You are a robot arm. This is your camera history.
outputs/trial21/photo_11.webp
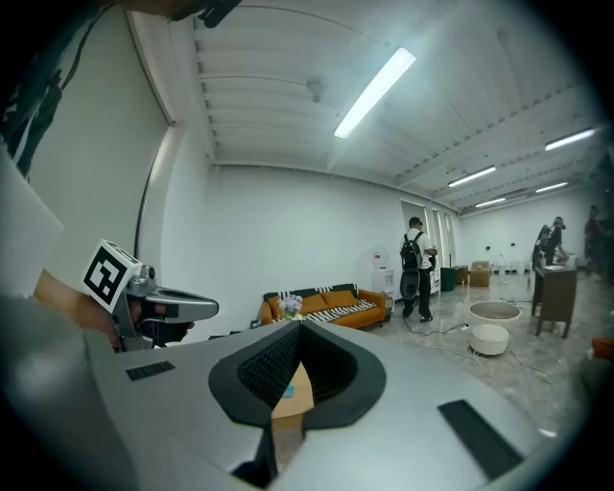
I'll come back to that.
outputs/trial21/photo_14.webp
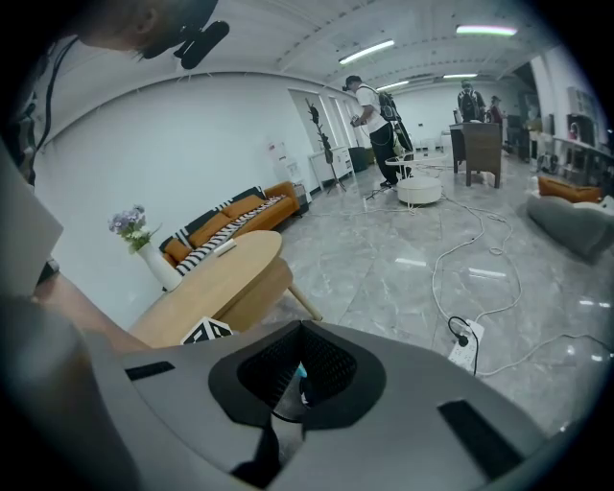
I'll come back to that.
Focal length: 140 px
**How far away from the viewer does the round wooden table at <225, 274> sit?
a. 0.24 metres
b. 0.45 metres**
b

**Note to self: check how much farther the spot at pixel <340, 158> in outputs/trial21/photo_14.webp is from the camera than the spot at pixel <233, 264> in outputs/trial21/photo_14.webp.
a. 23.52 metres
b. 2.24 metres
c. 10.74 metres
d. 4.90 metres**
b

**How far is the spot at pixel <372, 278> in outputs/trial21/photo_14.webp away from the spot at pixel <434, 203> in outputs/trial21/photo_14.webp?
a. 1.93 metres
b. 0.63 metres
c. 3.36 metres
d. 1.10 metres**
d

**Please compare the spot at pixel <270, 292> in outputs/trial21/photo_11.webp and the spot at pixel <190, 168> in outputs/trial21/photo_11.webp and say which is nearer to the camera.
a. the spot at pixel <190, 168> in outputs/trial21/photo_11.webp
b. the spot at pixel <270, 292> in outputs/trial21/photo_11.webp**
a

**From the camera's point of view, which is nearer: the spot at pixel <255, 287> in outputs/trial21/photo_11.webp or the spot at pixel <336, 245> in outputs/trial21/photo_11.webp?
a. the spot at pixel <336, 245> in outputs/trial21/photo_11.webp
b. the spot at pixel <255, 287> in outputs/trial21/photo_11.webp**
b

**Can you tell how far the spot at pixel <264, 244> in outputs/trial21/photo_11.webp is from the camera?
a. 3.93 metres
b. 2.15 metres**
b

